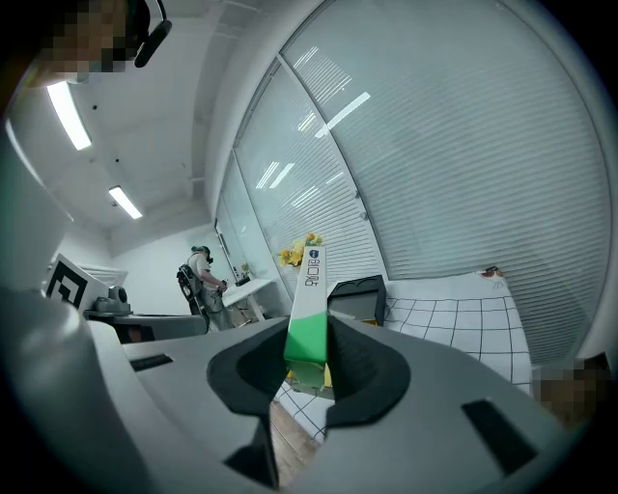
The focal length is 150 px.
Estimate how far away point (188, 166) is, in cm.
218.3
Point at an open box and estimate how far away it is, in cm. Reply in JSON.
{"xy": [358, 294], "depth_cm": 50.7}
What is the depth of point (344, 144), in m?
0.583
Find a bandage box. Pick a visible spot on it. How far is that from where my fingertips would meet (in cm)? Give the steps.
Where the fingertips would meet: pixel (301, 314), depth: about 10.7 cm
Bandage box: pixel (307, 310), depth: about 9.8 cm
Ahead = object depth - fingertip depth = 9.8 - 10.7 = -0.9 cm
Right of the fingertips: about 0.5 cm
Down from the fingertips: about -0.8 cm
Total distance = sqrt(ahead^2 + right^2 + down^2) = sqrt((-0.9)^2 + 0.5^2 + (-0.8)^2) = 1.3 cm
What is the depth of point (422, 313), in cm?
34.5
